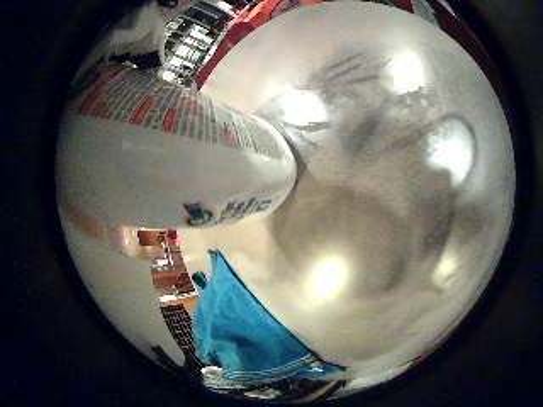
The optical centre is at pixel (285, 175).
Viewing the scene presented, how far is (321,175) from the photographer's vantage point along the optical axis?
0.272 feet

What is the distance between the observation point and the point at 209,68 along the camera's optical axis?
530mm

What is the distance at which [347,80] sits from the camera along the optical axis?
2.98 inches

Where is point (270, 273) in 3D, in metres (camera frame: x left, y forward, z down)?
(0.016, 0.100, 0.101)

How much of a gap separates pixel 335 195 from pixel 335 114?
0.054 meters

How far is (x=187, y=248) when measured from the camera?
0.345 m

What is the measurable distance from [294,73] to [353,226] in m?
0.138

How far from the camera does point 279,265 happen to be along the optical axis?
9.6 cm

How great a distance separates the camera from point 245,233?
0.128m

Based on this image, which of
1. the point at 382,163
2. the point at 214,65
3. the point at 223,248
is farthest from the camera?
the point at 214,65

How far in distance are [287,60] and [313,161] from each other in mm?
121

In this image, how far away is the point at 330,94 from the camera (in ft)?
0.274

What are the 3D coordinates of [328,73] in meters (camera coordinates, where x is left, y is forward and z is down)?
(-0.033, 0.085, -0.077)

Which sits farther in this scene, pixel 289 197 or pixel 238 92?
pixel 238 92

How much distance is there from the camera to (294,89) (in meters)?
0.105

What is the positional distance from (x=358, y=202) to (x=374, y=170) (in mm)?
20

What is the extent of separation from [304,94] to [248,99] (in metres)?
0.089

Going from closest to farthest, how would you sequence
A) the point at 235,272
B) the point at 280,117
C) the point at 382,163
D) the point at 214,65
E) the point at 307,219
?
the point at 382,163, the point at 307,219, the point at 280,117, the point at 235,272, the point at 214,65

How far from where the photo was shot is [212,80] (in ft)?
0.971

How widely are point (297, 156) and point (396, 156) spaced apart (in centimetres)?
6.5

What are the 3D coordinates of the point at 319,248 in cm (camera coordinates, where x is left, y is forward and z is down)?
(-2.2, 7.7, 5.4)

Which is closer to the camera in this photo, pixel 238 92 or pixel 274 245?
pixel 274 245

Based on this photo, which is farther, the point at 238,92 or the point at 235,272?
the point at 238,92
